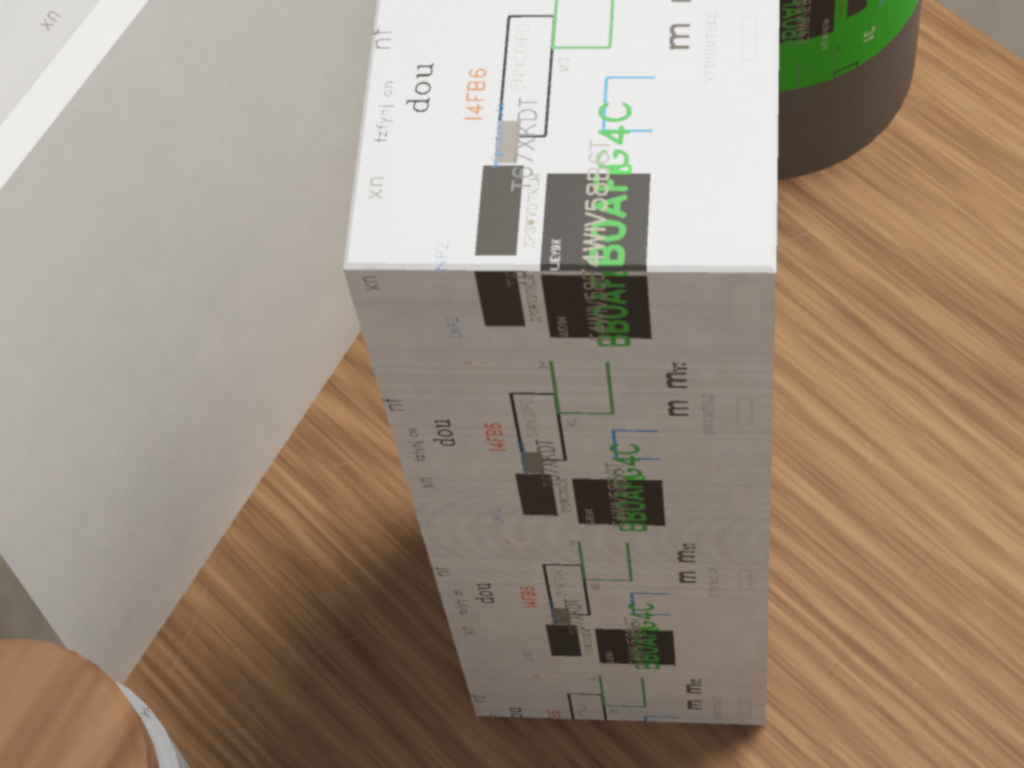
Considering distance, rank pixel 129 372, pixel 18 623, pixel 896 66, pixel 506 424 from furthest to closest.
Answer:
1. pixel 896 66
2. pixel 18 623
3. pixel 129 372
4. pixel 506 424

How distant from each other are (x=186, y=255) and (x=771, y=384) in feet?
0.523

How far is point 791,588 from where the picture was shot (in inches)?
20.99

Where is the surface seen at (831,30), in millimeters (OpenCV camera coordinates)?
(80, -88, 541)

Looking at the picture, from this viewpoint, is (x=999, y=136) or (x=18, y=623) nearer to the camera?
(x=18, y=623)

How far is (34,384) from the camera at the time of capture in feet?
1.452

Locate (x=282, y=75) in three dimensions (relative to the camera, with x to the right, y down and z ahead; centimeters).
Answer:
(-5.1, -6.9, 48.5)

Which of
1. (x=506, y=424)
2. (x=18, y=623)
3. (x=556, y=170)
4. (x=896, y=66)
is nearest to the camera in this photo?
(x=556, y=170)

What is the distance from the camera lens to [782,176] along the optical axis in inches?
23.30

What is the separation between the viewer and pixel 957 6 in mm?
1099

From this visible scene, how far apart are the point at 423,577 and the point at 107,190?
0.492 ft

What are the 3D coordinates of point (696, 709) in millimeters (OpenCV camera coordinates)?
(43, 77, 510)

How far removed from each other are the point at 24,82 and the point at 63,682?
190 mm

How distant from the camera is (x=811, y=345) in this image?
567 mm

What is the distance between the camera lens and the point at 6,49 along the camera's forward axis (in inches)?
21.39

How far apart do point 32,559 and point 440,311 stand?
0.502ft

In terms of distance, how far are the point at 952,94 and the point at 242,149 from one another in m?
0.220

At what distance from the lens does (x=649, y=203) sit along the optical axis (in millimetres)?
350

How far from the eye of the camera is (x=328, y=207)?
53.3cm

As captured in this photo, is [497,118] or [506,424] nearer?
[497,118]

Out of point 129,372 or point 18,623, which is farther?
point 18,623

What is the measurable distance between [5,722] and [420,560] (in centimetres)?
15.7

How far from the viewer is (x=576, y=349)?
36.8 cm
